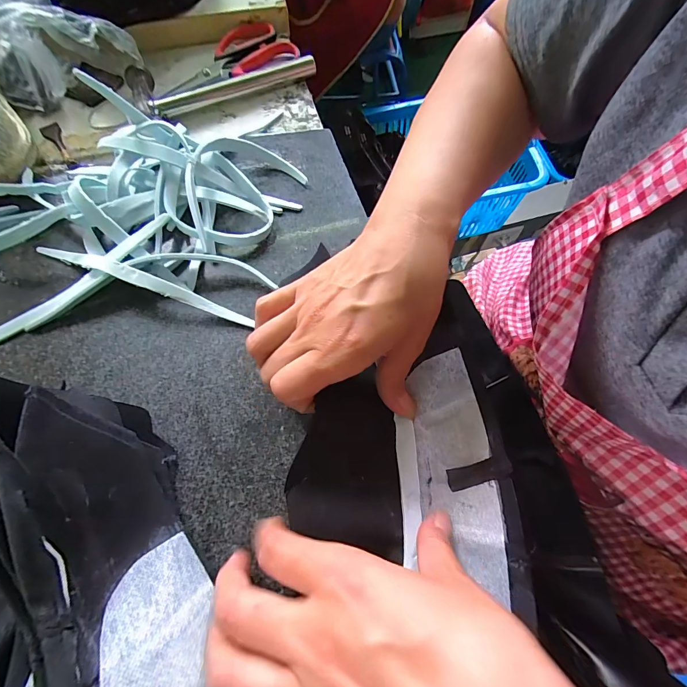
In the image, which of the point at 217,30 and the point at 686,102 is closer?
the point at 686,102

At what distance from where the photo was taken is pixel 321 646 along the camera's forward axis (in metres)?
0.136

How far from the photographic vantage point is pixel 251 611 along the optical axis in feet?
0.496

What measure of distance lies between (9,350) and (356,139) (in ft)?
2.825

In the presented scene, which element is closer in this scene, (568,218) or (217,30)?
(568,218)

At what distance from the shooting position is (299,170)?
0.356 meters

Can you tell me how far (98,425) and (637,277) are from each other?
0.302 meters

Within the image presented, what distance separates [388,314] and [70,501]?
0.621 feet

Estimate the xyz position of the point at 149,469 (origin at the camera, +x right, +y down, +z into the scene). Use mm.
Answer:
(-123, 80, 223)

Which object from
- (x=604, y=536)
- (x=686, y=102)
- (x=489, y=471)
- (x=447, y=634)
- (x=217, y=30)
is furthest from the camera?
(x=217, y=30)

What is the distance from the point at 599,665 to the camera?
0.190 m

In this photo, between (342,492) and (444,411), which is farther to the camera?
(444,411)

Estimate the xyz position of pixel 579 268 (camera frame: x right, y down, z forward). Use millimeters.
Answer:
(126, -40, 189)

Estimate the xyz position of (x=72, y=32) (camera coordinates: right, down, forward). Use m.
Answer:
(-0.270, -0.310, 0.351)

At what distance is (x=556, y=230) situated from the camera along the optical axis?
0.223 metres

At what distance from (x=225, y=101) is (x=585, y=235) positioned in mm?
409

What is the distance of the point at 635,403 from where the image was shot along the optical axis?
17.9 centimetres

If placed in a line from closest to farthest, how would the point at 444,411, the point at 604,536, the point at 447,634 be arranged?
the point at 447,634, the point at 444,411, the point at 604,536

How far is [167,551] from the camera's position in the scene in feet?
0.664

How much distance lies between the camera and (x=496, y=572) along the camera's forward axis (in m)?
0.196

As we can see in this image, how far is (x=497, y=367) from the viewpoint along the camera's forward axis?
1.062ft

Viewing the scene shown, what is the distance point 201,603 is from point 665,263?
287mm

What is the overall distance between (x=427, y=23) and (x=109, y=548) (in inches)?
86.81
